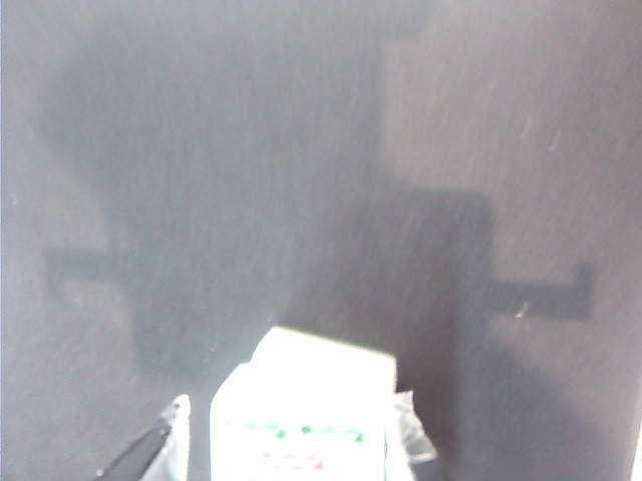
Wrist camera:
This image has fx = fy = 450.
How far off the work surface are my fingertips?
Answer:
approx. 0.065 m
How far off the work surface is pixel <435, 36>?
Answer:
approx. 0.000 m
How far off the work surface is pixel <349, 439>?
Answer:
approx. 0.045 m
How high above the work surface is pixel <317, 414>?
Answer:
approx. 0.044 m
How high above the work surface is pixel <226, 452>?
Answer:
approx. 0.044 m
